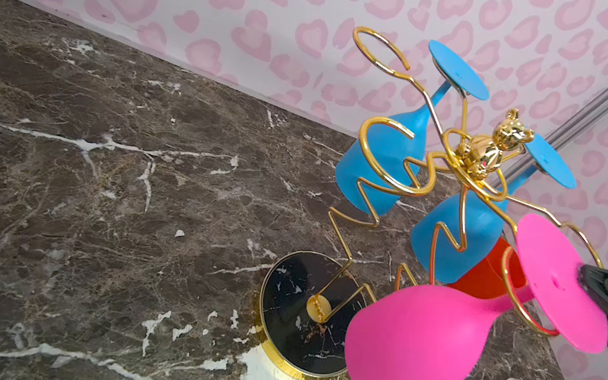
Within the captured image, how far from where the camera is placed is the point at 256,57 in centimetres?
64.8

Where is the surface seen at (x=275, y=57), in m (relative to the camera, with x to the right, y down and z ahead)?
(-0.044, -0.216, 0.648)

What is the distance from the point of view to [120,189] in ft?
1.476

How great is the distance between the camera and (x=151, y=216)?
17.56 inches

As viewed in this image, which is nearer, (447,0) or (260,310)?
(260,310)

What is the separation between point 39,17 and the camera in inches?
21.63

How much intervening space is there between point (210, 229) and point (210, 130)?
0.537ft

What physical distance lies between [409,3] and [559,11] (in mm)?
291

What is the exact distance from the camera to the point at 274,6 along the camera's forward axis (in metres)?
0.587

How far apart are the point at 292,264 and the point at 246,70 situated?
0.360 m

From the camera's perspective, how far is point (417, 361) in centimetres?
22.4

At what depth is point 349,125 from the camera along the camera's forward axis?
0.749 meters

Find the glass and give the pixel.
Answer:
(413, 348)

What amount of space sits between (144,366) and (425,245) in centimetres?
30.8

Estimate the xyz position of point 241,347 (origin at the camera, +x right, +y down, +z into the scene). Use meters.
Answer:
(-0.066, 0.165, 0.399)

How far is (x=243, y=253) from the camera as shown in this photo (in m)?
0.468

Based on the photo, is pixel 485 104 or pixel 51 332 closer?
pixel 51 332

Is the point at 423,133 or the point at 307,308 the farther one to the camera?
the point at 307,308
